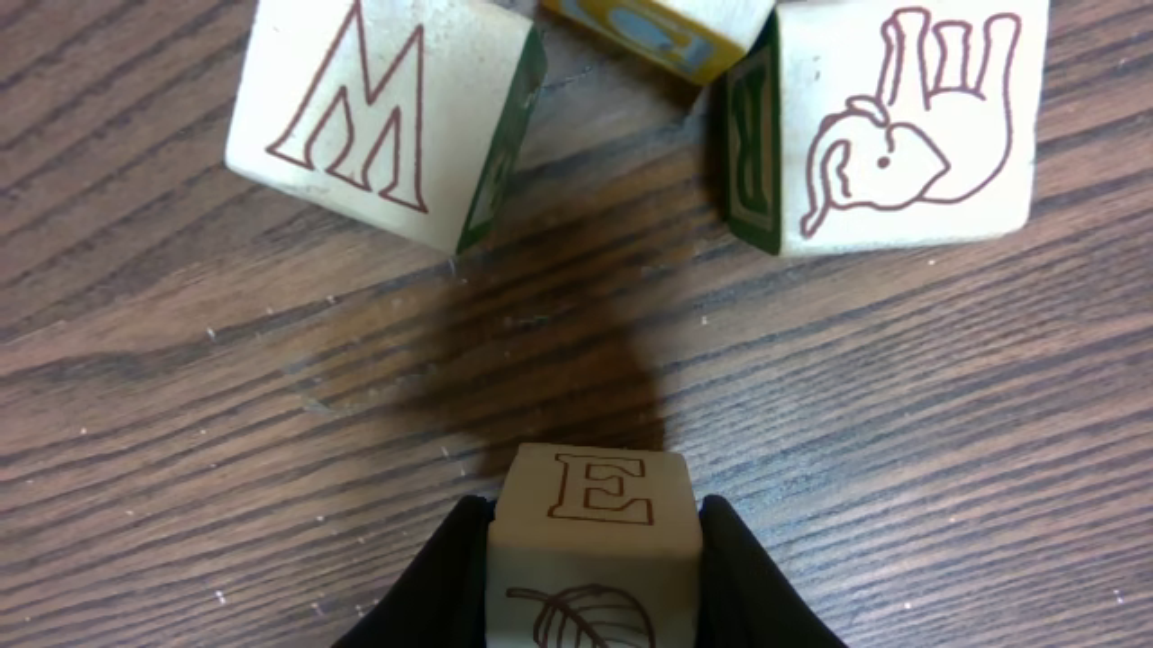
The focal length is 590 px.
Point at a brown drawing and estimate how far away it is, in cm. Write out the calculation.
Pixel: (914, 146)
Opposite edges: (826, 119), (1013, 134)
Apparent span = √((1013 − 826)² + (134 − 119)²) = 188 px
True span ≈ 2.2 cm
Distance from the camera = focal length × true span / apparent span = 590 × 2.2 / 188 = 6.9 cm
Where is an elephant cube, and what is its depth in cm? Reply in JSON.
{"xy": [883, 107], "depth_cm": 6.8}
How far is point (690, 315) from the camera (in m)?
0.105
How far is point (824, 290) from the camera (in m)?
0.104
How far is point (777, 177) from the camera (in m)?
0.071
